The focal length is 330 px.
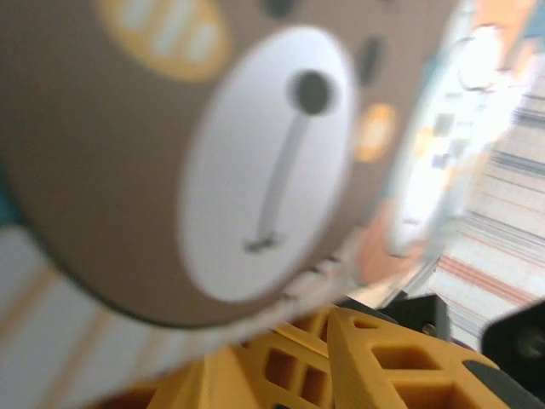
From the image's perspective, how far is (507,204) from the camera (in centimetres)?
57.4

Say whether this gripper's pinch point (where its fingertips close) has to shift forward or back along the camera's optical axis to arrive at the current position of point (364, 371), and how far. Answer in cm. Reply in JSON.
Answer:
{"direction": "back", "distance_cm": 3.3}

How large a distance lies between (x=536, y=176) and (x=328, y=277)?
63.8 cm

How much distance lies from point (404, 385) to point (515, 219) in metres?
0.655

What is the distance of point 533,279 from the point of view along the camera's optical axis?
57.7cm

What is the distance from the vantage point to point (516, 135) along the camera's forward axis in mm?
542

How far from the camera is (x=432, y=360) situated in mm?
64

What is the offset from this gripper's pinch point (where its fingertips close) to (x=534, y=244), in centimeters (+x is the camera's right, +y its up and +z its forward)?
(45.4, -3.9, 46.9)

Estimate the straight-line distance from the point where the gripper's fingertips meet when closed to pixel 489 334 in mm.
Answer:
76

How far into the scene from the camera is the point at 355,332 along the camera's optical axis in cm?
7.5

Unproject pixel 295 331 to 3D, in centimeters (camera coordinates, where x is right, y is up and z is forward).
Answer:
(0.9, -4.4, 11.3)

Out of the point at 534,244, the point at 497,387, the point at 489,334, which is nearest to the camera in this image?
the point at 497,387

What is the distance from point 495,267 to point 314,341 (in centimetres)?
64.8

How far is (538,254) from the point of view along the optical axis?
563 millimetres

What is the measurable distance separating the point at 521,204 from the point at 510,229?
0.163 feet

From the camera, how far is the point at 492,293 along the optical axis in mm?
627

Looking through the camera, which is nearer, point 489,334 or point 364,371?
point 364,371

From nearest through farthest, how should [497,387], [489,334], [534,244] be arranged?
[497,387] → [489,334] → [534,244]

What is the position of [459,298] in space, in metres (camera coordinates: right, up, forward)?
(0.389, -0.196, 0.672)

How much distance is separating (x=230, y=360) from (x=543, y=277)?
2.224ft

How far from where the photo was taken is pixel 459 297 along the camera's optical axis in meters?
0.671

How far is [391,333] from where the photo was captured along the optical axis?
0.244 ft

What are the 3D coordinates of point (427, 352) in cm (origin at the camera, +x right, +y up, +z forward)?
(3.2, -3.0, 6.7)

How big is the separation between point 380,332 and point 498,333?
6.1cm

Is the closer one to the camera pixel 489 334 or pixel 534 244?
pixel 489 334
